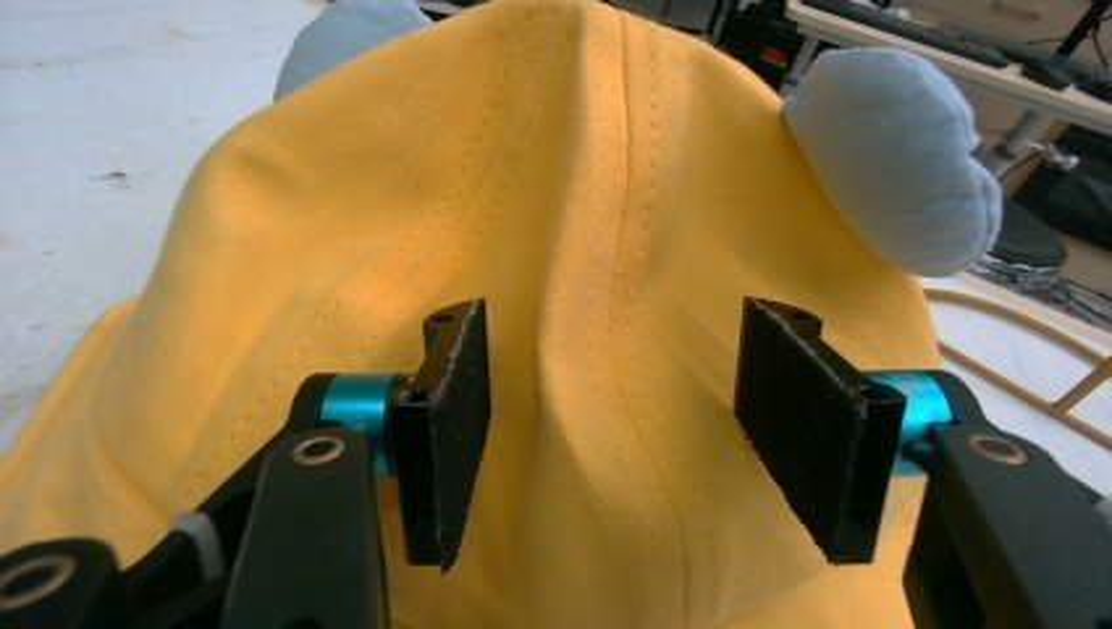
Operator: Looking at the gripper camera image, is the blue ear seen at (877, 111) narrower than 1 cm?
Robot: Nope
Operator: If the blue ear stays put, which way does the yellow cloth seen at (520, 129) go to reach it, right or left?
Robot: Right
